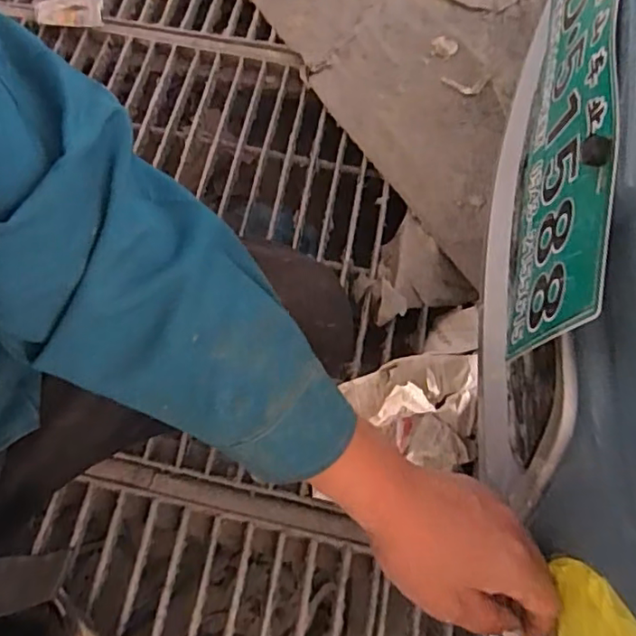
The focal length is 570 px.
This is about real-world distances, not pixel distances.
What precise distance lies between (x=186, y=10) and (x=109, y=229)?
0.92m

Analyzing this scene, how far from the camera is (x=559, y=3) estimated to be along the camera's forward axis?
549mm

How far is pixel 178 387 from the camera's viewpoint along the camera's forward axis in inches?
13.30

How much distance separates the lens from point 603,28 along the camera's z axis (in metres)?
0.43

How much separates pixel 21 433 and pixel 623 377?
382mm

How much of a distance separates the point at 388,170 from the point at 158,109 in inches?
16.31

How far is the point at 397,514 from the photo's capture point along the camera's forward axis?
0.39m

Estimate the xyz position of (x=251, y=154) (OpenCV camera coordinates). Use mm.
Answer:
(-114, -280, 941)

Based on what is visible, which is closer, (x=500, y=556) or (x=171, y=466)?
(x=500, y=556)

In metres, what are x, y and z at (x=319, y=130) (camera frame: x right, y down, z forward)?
(0.002, -0.322, 0.942)

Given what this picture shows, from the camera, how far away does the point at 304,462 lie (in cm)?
37.4

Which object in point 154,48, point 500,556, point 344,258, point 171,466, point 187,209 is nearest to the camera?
point 187,209

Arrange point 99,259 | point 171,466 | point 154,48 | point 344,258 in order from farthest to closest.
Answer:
point 154,48, point 344,258, point 171,466, point 99,259

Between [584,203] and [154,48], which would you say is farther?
[154,48]

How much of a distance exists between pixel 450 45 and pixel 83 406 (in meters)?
0.88

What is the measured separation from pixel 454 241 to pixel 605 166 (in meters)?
0.49

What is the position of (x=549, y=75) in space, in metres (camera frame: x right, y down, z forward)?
(0.221, -0.233, 0.536)

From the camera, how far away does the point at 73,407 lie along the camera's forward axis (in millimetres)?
414

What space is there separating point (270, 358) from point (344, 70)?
0.75 meters

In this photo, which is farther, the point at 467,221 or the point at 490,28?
the point at 490,28

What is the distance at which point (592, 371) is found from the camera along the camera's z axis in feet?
1.29

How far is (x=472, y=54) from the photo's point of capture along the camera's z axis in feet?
3.22

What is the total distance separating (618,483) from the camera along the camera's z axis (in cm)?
36.9
